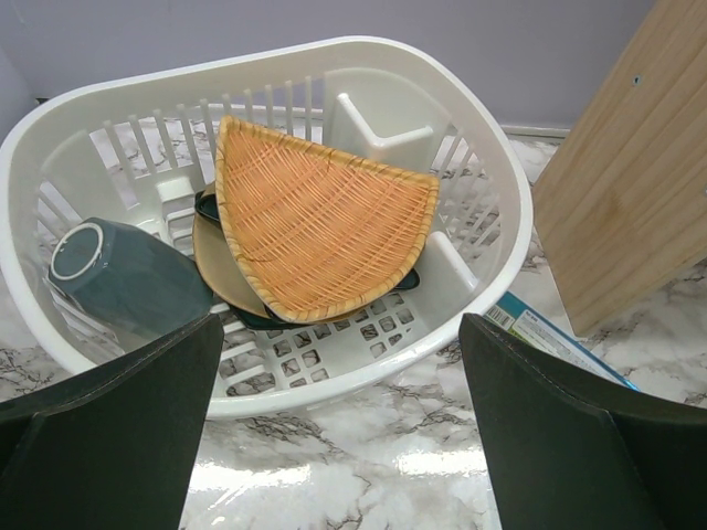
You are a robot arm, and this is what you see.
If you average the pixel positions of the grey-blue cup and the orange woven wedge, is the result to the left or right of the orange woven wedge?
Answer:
Left
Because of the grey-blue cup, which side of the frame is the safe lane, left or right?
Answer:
Right
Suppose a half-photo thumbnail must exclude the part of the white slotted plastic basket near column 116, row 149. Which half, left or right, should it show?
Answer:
Right
